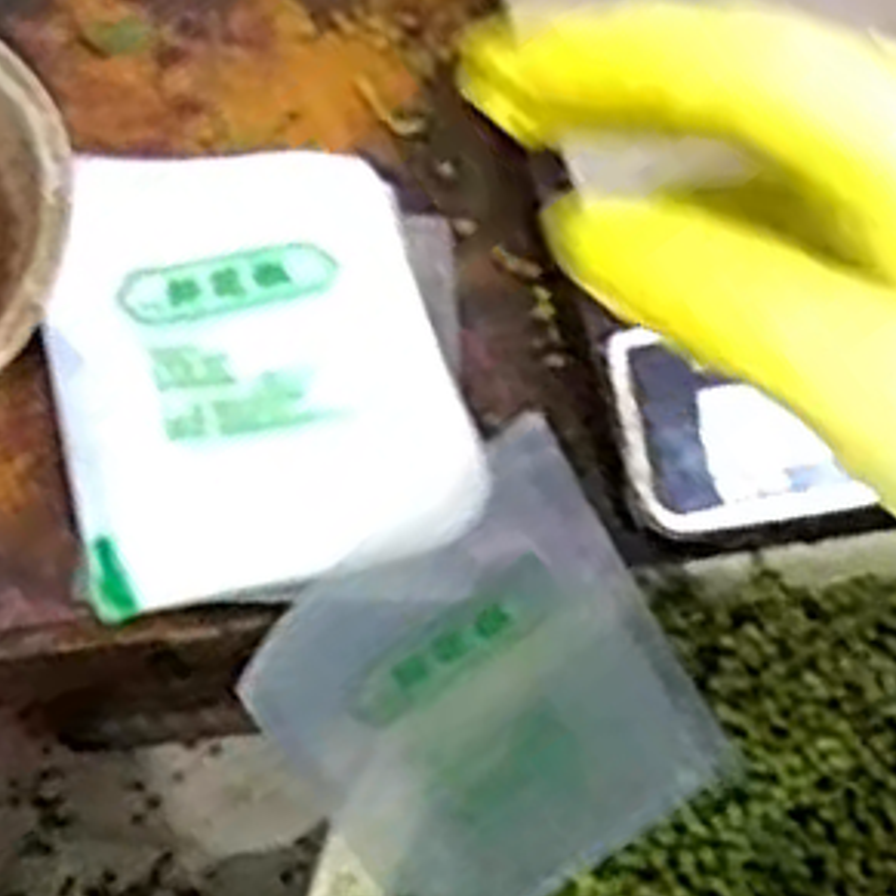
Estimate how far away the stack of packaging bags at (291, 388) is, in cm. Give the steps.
Opposite edges: (264, 152), (264, 602)
True size ≈ 13.3 cm
Apparent size = 602 − 152 = 450 px
Focal length ≈ 1860 px
Distance from the camera = focal length × true size ÷ apparent size = 1860 × 13.3 ÷ 450 = 55.0 cm
